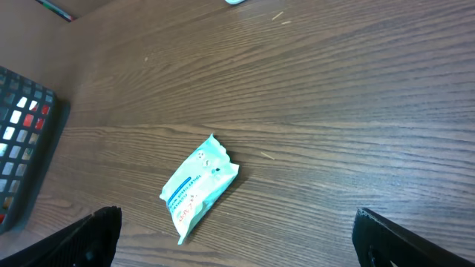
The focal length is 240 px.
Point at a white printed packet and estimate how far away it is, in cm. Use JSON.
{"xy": [205, 174], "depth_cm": 29.9}
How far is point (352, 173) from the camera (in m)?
0.241
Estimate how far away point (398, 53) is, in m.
0.253
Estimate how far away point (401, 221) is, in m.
0.211
